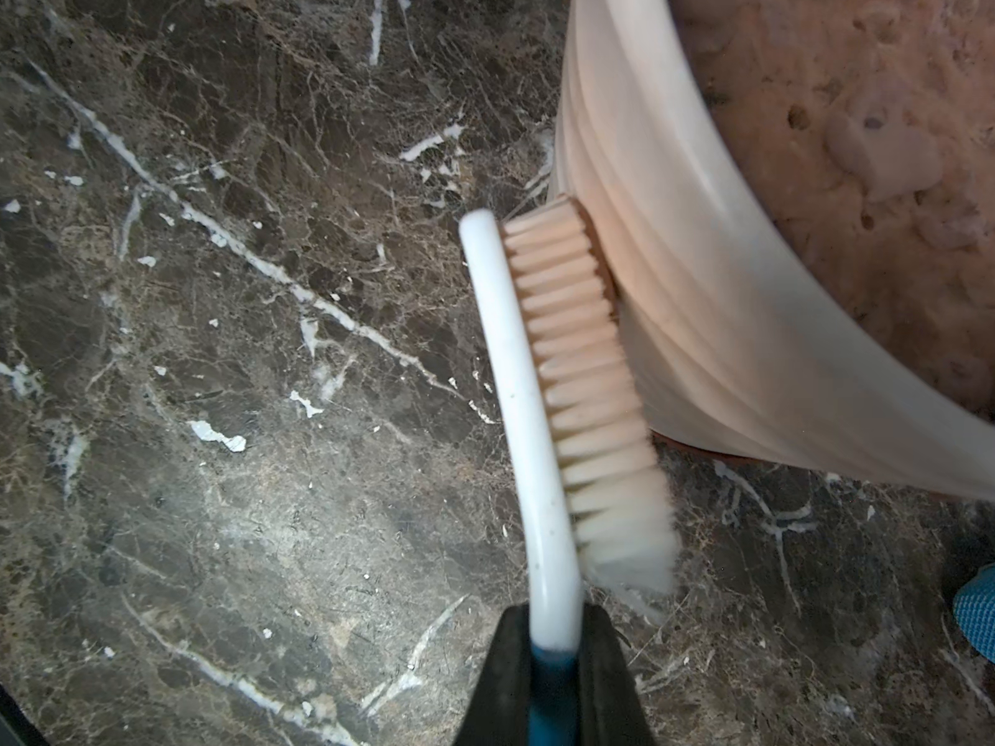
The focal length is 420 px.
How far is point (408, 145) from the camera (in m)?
0.238
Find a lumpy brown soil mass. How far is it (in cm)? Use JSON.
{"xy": [875, 104], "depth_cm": 14.0}
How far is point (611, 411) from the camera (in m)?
0.089
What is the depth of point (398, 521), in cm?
22.0
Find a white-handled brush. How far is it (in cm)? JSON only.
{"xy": [594, 498], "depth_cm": 8.5}
